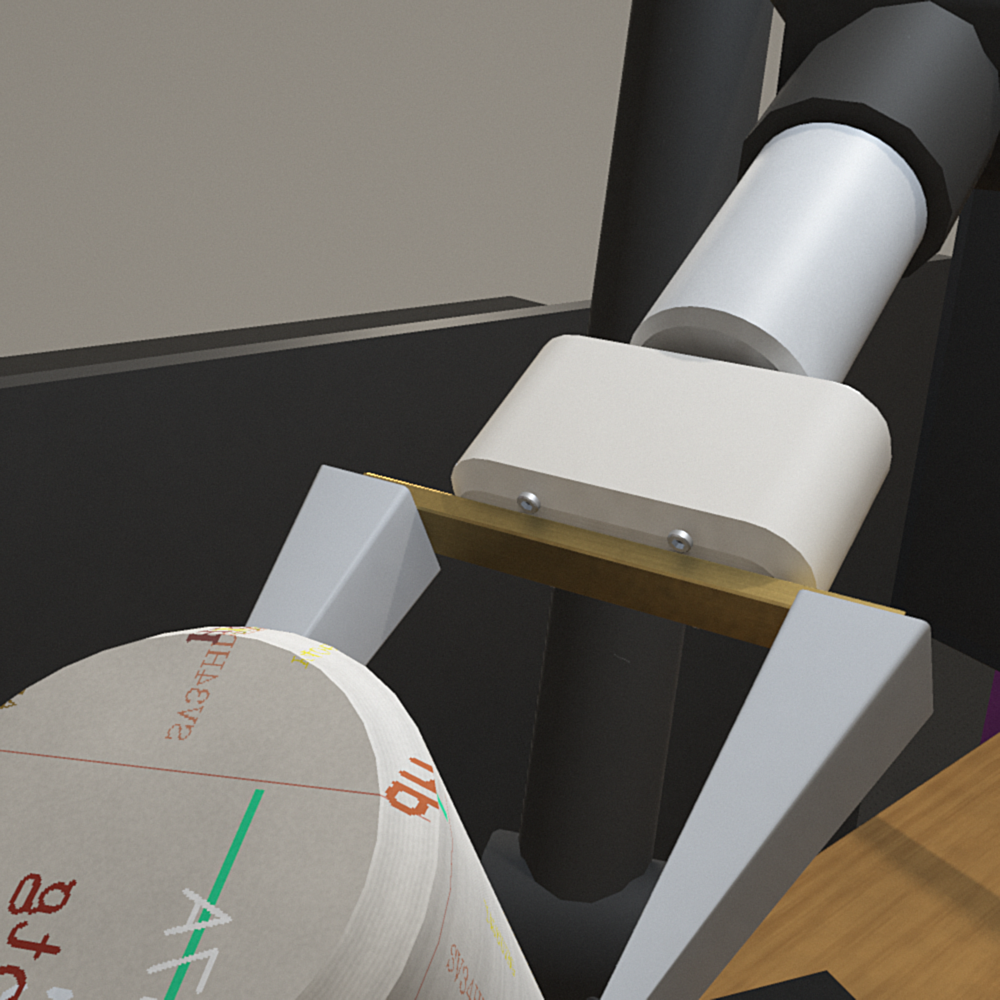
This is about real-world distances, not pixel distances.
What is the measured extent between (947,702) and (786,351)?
2.80m

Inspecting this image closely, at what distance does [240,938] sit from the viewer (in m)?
0.17

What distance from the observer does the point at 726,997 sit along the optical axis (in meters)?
0.77

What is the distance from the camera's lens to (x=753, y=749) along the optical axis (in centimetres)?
23.5

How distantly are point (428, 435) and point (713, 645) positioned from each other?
44.7cm

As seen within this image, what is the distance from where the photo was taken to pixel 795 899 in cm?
90.5

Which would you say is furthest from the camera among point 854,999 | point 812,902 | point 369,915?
point 812,902

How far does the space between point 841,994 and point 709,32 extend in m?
0.52

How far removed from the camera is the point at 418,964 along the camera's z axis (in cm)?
16.9

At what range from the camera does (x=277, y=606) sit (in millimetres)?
284

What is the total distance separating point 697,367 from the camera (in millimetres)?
298

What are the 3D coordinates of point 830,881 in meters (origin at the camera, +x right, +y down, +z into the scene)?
(0.217, 0.250, 0.927)

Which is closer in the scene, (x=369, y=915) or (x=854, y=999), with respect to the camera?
(x=369, y=915)

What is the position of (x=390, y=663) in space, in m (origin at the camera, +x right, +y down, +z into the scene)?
(-0.074, 0.110, 0.951)

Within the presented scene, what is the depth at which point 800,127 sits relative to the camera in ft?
1.12

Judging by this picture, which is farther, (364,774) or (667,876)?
(667,876)

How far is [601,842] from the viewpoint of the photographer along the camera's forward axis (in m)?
0.56

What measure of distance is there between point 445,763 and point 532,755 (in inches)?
17.90

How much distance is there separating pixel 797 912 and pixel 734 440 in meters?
0.68

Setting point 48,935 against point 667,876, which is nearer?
point 48,935

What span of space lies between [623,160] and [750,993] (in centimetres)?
46.9

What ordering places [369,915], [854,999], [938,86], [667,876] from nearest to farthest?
[369,915] → [667,876] → [938,86] → [854,999]

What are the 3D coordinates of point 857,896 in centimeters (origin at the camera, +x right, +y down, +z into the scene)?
(23.1, 25.6, 91.3)
